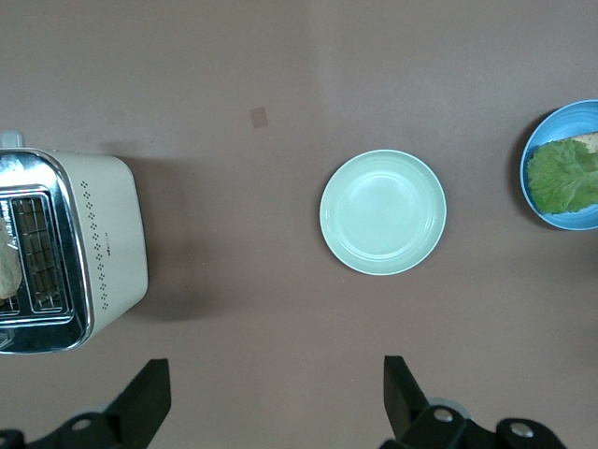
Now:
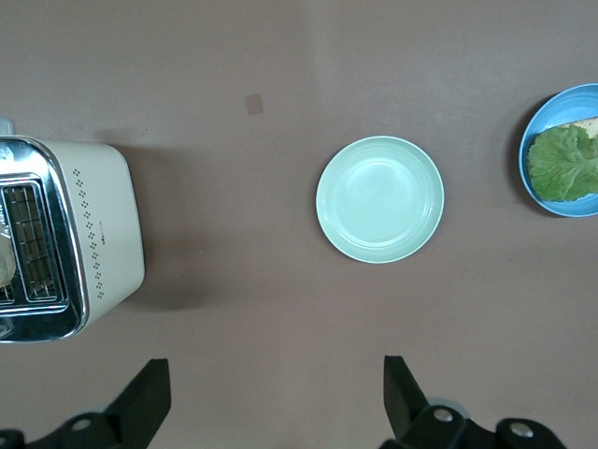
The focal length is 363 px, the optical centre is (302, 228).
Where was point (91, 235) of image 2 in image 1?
[97, 246]
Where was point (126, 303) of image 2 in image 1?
[130, 314]
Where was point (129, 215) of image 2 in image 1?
[134, 226]
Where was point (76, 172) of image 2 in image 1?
[83, 184]
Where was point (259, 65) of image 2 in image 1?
[264, 80]
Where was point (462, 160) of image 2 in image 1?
[464, 173]
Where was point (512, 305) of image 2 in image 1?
[514, 317]
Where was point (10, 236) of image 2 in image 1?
[17, 247]
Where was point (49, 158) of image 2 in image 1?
[58, 170]
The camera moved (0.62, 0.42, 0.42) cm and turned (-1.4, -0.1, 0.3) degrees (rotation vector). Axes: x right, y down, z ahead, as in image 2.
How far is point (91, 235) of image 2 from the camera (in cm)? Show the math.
Match in image 1: (97, 246)
Lens distortion: small
Corrected for the turn = (97, 246) rotated by (1.4, 0.1, -0.3) degrees = (98, 238)
Parallax in x = 98 − 91 = 7 px, too small to triangulate
Estimated depth ≈ 45.1 cm
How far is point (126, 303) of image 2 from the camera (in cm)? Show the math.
Match in image 1: (130, 314)
Lens distortion: small
Corrected for the turn = (130, 314) rotated by (1.4, 0.1, -0.3) degrees = (132, 306)
Parallax in x = 132 − 126 = 6 px, too small to triangulate
Estimated depth ≈ 62.6 cm
